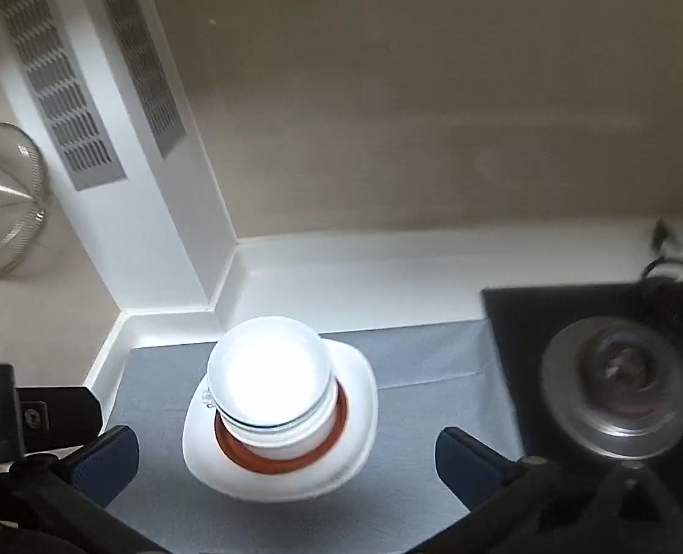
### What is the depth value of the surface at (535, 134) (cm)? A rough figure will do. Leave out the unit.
55

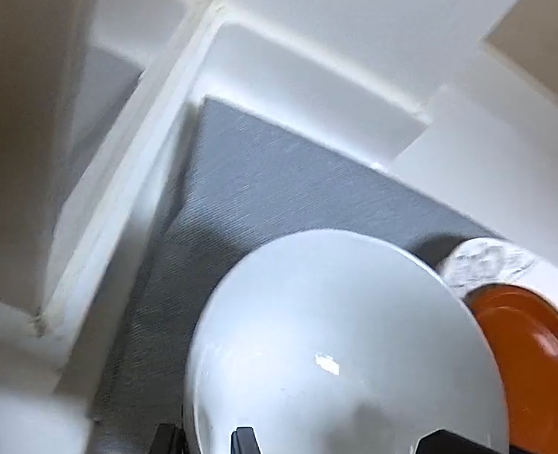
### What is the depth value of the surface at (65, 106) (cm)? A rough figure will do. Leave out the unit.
10

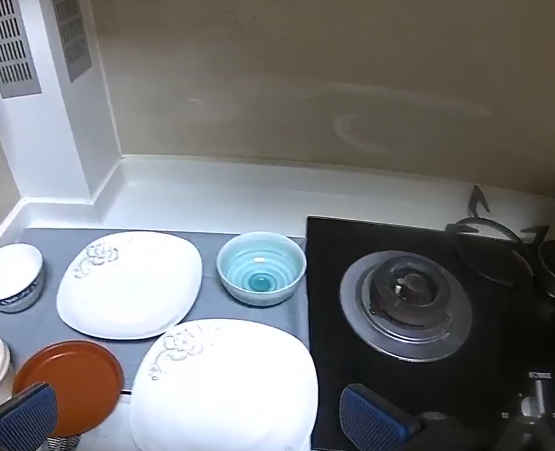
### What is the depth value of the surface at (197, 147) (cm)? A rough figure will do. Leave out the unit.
78

